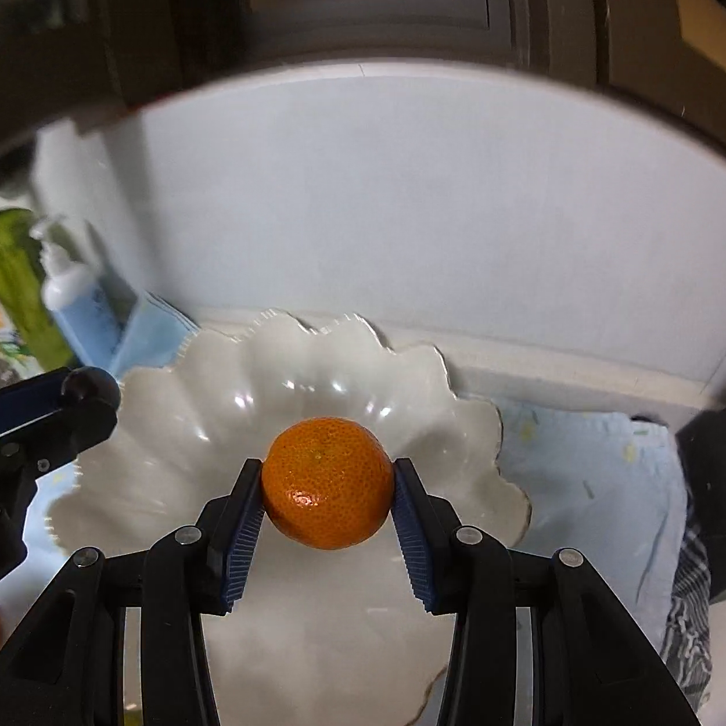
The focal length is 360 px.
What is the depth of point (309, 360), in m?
0.273
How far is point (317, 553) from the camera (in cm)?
20.5
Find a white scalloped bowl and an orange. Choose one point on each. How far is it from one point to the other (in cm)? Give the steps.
White scalloped bowl: pixel (327, 638), depth: about 16.1 cm
Orange: pixel (327, 473), depth: about 10.0 cm
Difference across the image: about 12.1 cm
Depth difference = 16.1 - 10.0 = 6.1 cm
Distance = sqrt(difference across the image^2 + depth difference^2) = sqrt(12.1^2 + 6.1^2) = 13.6 cm
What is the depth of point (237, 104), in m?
0.173
